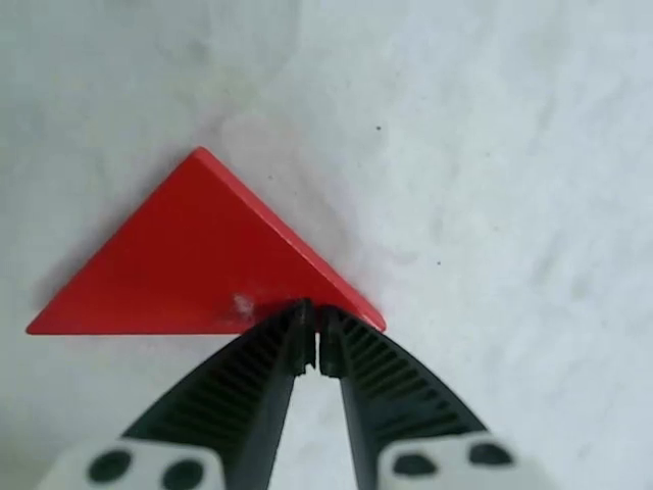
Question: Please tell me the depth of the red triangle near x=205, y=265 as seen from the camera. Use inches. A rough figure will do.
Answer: 5 inches.

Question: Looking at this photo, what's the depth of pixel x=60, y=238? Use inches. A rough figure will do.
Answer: 5 inches.

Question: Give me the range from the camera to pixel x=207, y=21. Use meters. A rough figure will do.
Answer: 0.11 meters.

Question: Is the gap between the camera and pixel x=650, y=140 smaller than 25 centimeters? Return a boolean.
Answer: True

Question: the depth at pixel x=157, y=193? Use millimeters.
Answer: 115 millimeters.

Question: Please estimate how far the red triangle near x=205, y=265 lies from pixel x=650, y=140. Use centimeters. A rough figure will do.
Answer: 12 centimeters.

